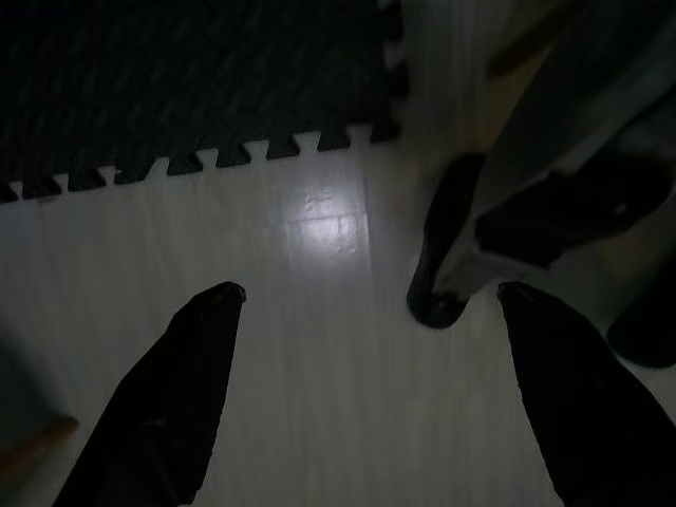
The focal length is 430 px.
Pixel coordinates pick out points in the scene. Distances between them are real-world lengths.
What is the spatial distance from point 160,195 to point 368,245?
0.856 feet

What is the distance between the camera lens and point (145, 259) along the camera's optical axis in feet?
1.784

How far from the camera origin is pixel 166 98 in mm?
473

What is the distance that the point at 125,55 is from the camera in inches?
17.99

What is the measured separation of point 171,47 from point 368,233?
0.982 ft

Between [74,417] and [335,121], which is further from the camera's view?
[74,417]

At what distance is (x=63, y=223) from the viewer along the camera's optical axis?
21.22 inches

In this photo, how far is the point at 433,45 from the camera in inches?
18.53

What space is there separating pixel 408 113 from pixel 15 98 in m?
0.454

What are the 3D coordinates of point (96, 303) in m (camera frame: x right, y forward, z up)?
(-0.330, 0.565, -0.064)

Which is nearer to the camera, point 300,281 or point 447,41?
point 447,41

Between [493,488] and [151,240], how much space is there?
0.595m

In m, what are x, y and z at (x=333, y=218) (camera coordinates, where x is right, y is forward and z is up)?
(-0.016, 0.533, 0.045)

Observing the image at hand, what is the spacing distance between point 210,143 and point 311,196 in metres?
0.130

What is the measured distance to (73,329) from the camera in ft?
1.896

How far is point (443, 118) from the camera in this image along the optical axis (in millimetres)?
489

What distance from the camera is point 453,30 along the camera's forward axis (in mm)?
465

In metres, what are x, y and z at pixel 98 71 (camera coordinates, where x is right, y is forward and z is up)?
(-0.272, 0.467, 0.201)

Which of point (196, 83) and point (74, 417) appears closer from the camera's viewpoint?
point (196, 83)

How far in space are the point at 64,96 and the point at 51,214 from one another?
0.150 meters

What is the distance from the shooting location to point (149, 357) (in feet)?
0.249
